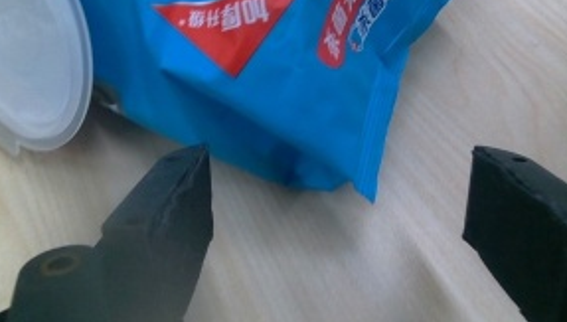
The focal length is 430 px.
| the surface at [423, 291] distance from viewpoint | 12 centimetres. |
| the surface at [64, 157] distance from viewpoint | 16 centimetres. |
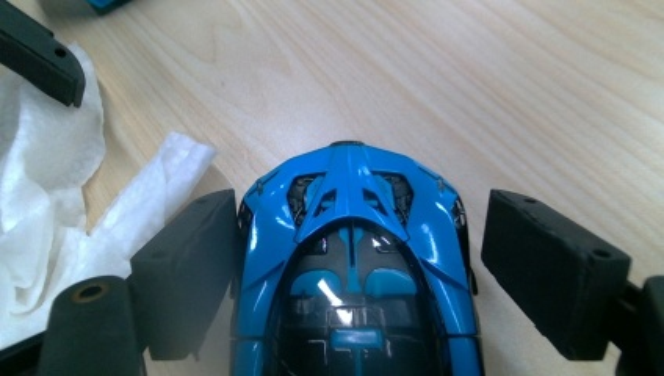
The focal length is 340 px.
| the surface at [154, 216] distance from viewpoint | 11 centimetres. |
| the surface at [318, 58] distance from viewpoint | 15 centimetres. |
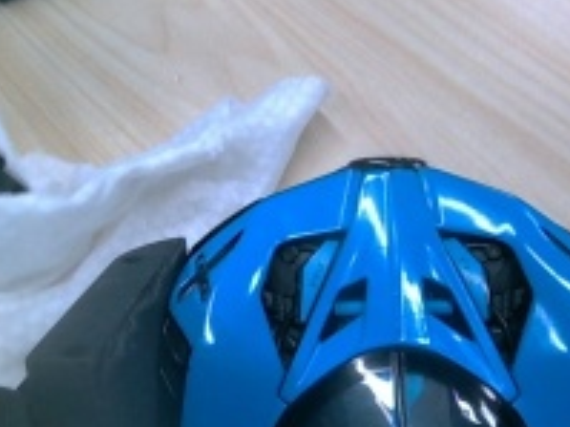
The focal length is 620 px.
| the surface at [557, 405] distance from viewpoint | 6 centimetres. |
| the surface at [562, 348] distance from viewpoint | 7 centimetres. |
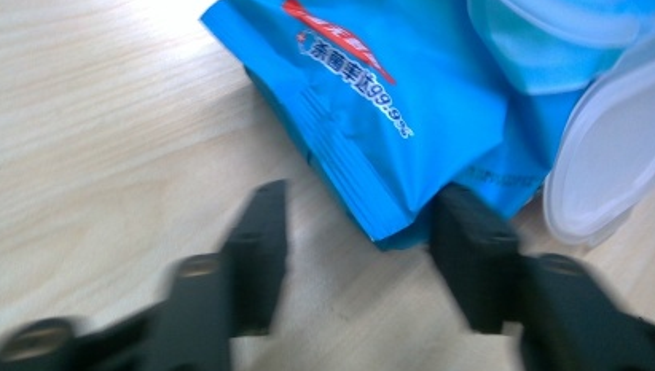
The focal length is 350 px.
| the surface at [609, 339] distance from viewpoint | 5 centimetres. |
| the surface at [129, 21] distance from viewpoint | 18 centimetres. |
